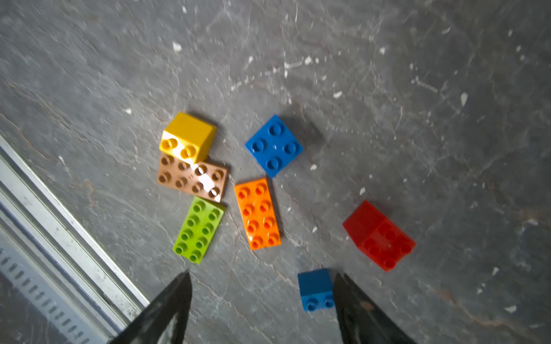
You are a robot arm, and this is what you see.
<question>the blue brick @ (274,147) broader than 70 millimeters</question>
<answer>No</answer>
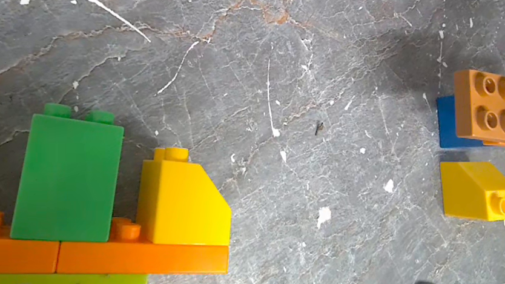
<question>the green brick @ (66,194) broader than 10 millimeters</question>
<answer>Yes</answer>
